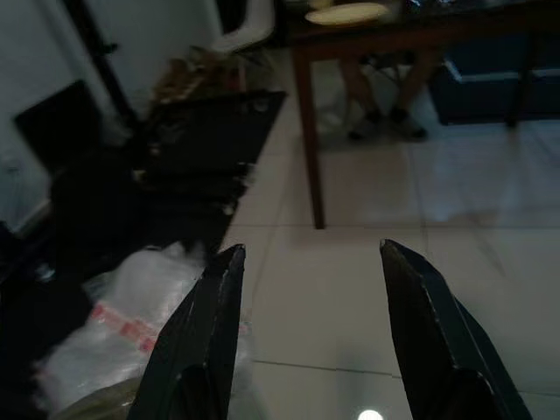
From where this photo was taken, how far away is the spot at [304, 402]?

It's roughly 0.850 metres from the lens.

From where this photo was taken, how far away is the spot at [186, 379]?

It's roughly 0.067 metres from the lens.

From where this photo was taken, how far away is the spot at [325, 28]?

It's roughly 0.918 metres from the lens.

From where this photo was taken, how far away is the spot at [428, 34]?

It's roughly 0.884 metres from the lens.

From where this photo was taken, how far away is the spot at [153, 306]?

It's roughly 0.845 metres from the lens.

From where this photo was taken, how far away is the spot at [224, 277]?

It's roughly 0.088 metres from the lens.

the depth at the spot at [409, 301]?

The camera is 0.085 metres from the spot at [409, 301].

